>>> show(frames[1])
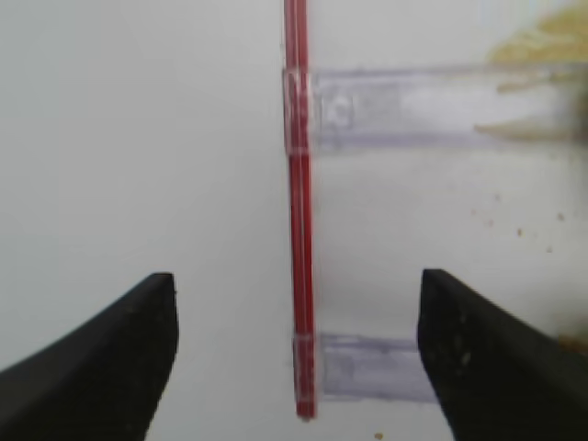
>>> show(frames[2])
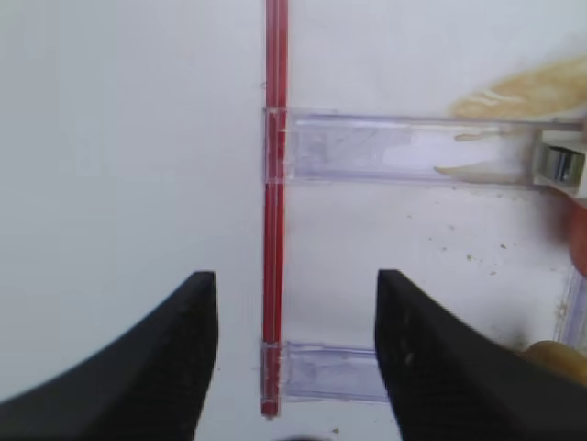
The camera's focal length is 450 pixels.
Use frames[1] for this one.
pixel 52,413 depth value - 0.062 meters
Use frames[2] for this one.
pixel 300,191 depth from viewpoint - 0.240 meters
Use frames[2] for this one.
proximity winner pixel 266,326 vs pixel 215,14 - pixel 215,14
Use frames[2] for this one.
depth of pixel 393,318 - 0.102 meters
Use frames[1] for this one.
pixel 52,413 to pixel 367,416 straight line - 0.235 meters
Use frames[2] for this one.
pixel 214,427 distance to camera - 0.293 meters
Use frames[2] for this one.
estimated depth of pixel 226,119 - 0.232 meters
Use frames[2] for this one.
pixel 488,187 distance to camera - 0.232 meters
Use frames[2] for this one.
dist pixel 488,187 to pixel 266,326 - 0.146 meters
